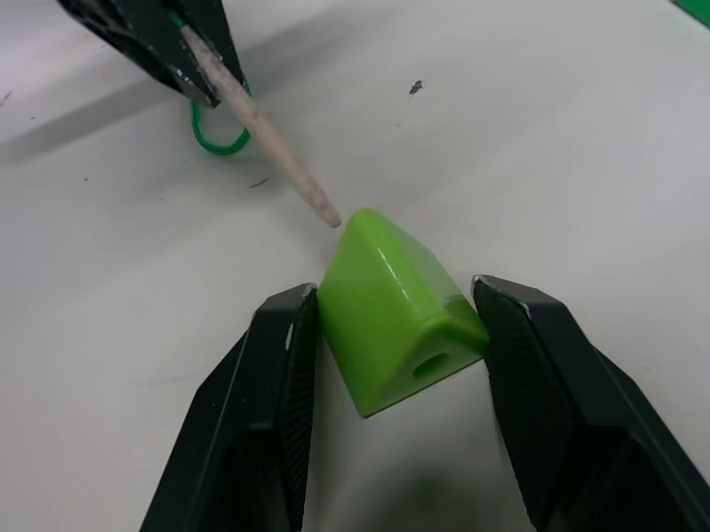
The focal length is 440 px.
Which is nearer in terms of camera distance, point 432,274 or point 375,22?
point 432,274

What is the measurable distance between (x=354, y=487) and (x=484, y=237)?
64mm

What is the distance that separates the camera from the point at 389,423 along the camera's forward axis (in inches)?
3.53

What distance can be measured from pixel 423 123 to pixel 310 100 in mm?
38

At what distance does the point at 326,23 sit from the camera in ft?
0.54

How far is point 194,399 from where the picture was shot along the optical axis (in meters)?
0.07

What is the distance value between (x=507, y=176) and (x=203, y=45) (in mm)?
81

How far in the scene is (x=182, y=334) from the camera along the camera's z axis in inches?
3.99

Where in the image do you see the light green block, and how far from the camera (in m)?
(395, 311), 0.075 m

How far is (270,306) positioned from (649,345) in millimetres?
80

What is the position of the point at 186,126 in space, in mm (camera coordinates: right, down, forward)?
(-53, -43, 136)

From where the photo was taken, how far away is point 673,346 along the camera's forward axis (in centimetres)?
9.1

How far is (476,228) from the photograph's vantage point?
0.359 feet

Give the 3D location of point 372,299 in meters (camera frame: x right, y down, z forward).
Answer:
(0.003, 0.007, 0.081)

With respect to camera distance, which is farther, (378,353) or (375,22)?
(375,22)

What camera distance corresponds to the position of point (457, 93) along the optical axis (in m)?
0.14

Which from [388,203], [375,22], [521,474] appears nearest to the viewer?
[521,474]

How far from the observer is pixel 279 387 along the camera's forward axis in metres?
0.06
